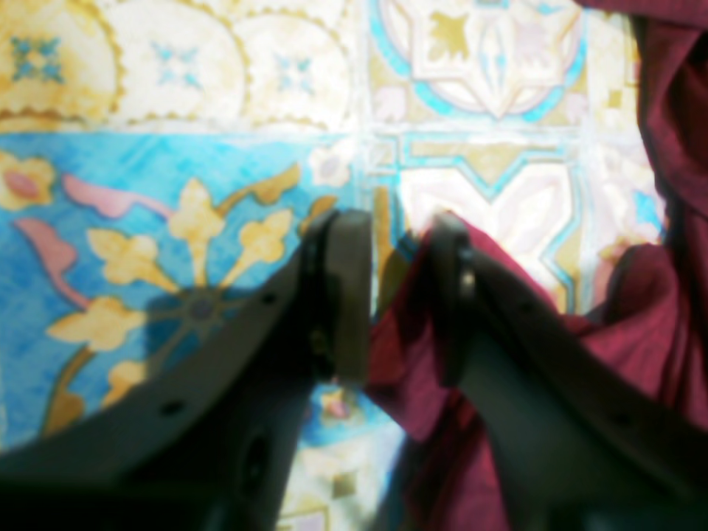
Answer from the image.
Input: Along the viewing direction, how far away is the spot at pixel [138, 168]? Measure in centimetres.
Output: 10.0
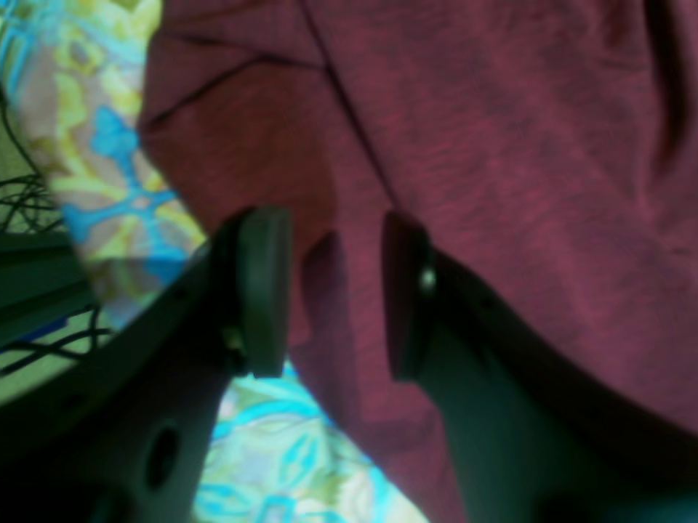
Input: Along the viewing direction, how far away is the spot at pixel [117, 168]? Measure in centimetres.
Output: 12.4
